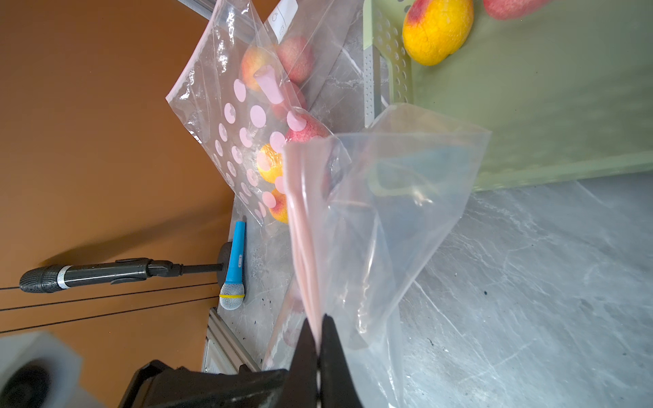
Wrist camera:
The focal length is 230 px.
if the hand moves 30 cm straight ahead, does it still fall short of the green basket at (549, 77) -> no
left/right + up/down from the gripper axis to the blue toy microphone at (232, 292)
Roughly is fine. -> Move the gripper 19 cm to the left and 29 cm down.
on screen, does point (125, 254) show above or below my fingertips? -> In the photo, point (125, 254) is above the fingertips.
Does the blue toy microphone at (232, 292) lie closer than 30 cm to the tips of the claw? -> no
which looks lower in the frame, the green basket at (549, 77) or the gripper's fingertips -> In the frame, the gripper's fingertips appear lower than the green basket at (549, 77).
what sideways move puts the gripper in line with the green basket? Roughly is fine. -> Looks like 19 cm to the right.
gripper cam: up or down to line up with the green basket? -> Shift up.
